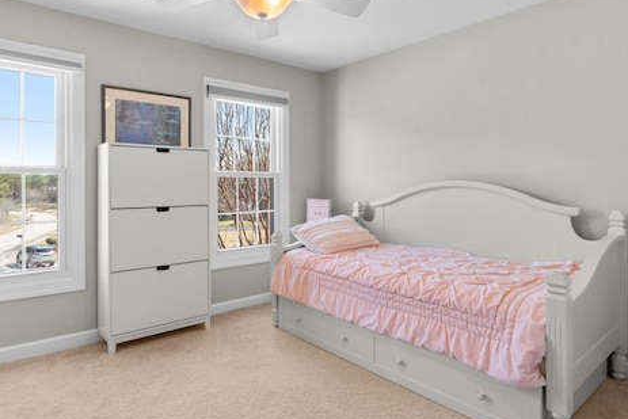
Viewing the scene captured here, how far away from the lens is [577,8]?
261 cm

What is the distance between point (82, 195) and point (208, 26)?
159 cm

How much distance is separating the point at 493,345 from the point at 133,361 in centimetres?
216

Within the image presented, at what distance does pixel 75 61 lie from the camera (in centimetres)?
276

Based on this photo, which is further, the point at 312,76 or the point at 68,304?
the point at 312,76

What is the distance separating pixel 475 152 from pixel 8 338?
3.53m

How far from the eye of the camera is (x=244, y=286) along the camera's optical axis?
3.87 m

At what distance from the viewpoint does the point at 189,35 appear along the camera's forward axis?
3235mm

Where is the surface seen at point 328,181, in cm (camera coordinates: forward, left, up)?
(439, -15, 31)

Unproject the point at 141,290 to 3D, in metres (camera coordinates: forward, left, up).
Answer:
(2.90, 1.23, -0.58)

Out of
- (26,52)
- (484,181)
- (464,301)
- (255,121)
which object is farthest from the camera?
(255,121)

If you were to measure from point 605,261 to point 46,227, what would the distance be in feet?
11.4

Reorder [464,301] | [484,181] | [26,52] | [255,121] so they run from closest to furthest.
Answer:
1. [464,301]
2. [26,52]
3. [484,181]
4. [255,121]

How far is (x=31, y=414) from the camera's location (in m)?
2.05

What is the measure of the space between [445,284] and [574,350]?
61 centimetres

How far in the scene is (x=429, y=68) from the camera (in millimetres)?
3435

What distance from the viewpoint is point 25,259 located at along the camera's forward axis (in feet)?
9.05

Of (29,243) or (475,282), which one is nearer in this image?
(475,282)

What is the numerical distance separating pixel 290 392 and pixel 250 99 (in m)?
2.54

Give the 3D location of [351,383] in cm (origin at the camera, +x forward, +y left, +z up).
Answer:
(244, -21, -99)

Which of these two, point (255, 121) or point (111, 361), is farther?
point (255, 121)

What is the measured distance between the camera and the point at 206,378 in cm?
246

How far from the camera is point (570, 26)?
8.70ft
